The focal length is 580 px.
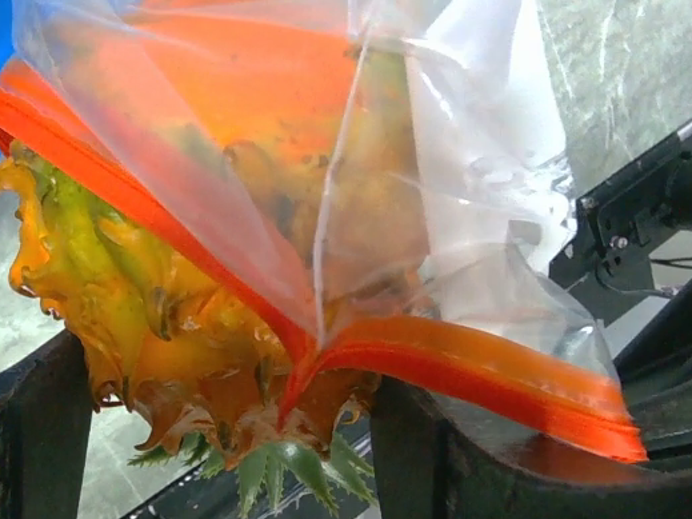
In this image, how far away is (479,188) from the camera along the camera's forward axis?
0.349ft

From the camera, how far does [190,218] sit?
93 mm

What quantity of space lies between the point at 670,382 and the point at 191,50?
11.5 cm

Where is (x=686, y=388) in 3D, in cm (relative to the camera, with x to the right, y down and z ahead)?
(6.4, 2.5, 11.8)

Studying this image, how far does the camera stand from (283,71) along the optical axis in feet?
0.332

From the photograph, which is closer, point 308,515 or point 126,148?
point 126,148

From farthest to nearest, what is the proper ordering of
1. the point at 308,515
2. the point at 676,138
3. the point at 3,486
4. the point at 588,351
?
the point at 676,138, the point at 308,515, the point at 588,351, the point at 3,486

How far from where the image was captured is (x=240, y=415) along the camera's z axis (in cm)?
10.7

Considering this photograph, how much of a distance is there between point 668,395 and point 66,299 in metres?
0.117

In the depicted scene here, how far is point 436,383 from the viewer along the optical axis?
0.090 m

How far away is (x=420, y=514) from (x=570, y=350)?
1.39 inches

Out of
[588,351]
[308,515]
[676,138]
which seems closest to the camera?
[588,351]

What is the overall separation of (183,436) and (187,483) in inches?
11.95

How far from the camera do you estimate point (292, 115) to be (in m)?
0.099

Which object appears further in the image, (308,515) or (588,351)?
(308,515)

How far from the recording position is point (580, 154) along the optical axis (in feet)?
1.634

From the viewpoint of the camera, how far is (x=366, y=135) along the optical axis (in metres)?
0.101

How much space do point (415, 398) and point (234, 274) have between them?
0.123 ft

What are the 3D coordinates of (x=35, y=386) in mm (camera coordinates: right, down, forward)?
(-54, 22, 92)

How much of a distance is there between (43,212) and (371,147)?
0.061 meters

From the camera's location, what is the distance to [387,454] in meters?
0.118

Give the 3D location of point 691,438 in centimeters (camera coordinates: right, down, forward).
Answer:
(6.3, 3.3, 11.6)

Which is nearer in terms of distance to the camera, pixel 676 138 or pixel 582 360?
pixel 582 360
